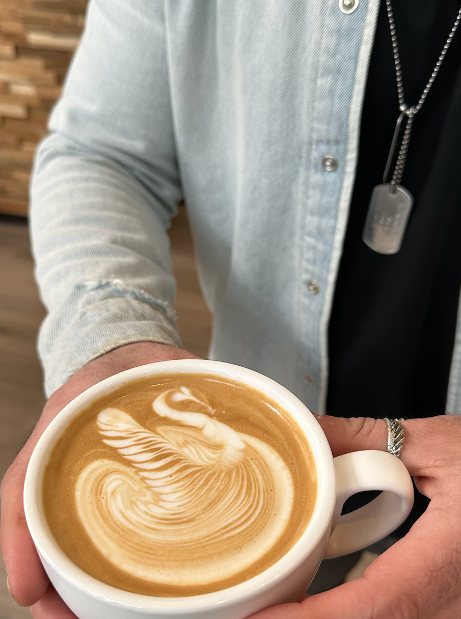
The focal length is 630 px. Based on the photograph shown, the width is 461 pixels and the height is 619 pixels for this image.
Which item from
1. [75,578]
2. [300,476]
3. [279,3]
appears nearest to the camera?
[75,578]

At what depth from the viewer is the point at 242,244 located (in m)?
0.87

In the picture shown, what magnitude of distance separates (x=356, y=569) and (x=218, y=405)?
114cm

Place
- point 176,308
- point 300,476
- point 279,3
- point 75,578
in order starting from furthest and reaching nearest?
1. point 176,308
2. point 279,3
3. point 300,476
4. point 75,578

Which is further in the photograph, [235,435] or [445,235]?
[445,235]

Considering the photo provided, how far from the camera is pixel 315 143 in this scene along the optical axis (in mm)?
764

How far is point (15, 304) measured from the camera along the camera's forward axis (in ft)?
8.20

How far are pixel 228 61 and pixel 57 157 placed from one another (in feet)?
0.86

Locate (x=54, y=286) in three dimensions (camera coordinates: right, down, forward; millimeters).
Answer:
(-210, -28, 742)

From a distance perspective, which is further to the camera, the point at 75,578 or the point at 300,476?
the point at 300,476

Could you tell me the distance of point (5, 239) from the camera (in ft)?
9.39

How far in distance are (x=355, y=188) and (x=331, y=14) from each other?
0.21 meters

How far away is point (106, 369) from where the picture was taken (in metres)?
0.62

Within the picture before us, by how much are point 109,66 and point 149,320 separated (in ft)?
1.19

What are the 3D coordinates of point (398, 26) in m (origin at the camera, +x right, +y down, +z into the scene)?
(0.19, -0.32, 0.71)

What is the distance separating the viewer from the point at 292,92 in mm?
756

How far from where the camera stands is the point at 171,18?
2.57 ft

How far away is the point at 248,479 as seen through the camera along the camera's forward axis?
0.53m

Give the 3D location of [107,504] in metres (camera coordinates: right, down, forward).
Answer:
(-0.10, 0.16, 0.51)

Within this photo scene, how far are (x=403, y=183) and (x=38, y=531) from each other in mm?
583

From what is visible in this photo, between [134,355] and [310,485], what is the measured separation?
225mm

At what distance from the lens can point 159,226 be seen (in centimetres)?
89

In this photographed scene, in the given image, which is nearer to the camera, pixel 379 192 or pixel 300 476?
pixel 300 476
